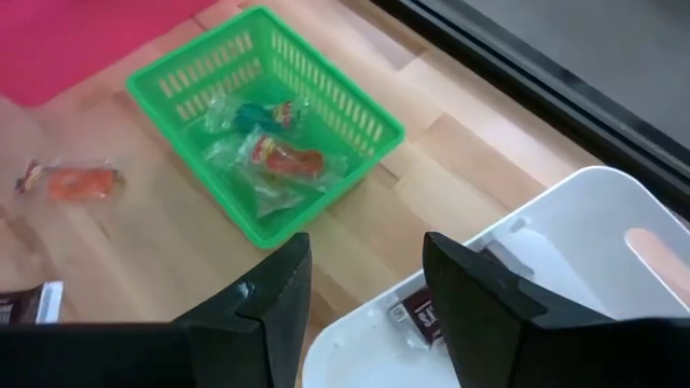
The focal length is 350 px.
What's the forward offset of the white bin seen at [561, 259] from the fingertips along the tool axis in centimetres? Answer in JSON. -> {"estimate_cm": 11.3}
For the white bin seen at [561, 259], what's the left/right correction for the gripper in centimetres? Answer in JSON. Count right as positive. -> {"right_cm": 13.8}
